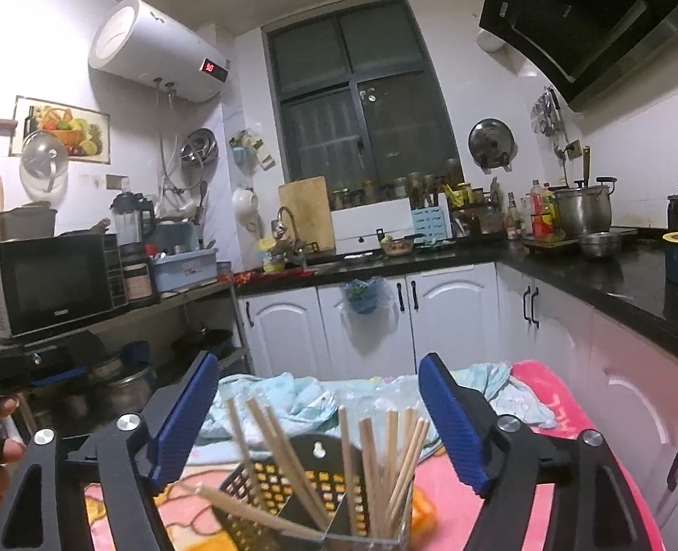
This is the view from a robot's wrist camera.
What distance is the point at (282, 260) from the camera at?
A) 1.12 m B) 2.01 m C) 3.61 m D) 0.62 m
Answer: B
How far off is the point at (396, 51) from whoever took this picture?
A) 8.41 m B) 3.94 m C) 17.97 m D) 1.84 m
Answer: D
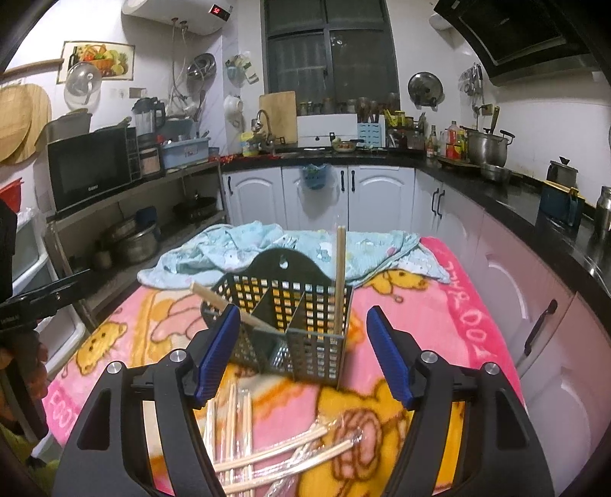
What distance is the point at (335, 147) from the camera at?
A) 1.59 m B) 0.43 m C) 0.66 m D) 1.03 m
Answer: A
How far off is the point at (317, 186) from whoever took this picture?
A) 1.34 m B) 2.11 m
Answer: A
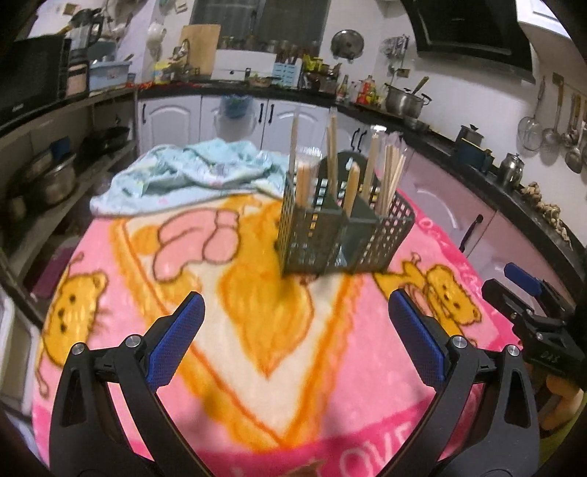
What distance is the point at (120, 103) from the camera at?
A) 0.57 m B) 0.90 m
Answer: B
How far off is the point at (146, 359) from whoever took this picture?
A) 0.06 m B) 0.11 m
Answer: A
